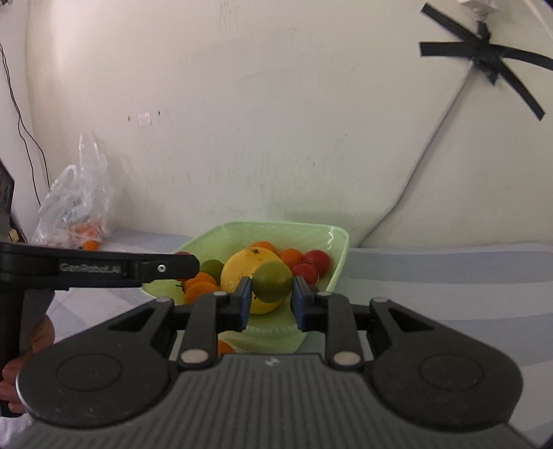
How far away from the viewer does point <323, 297> sit, in inches? Tell me briefly.
Answer:
About 3.8 in.
How far is point <245, 345> from where the picture was taken, in inches? Answer in a sentence.
Answer:
Point <245, 345> sits about 6.4 in away.
closer to camera: point <176, 311> or point <299, 231>? Tell me briefly.
Answer:
Point <176, 311>.
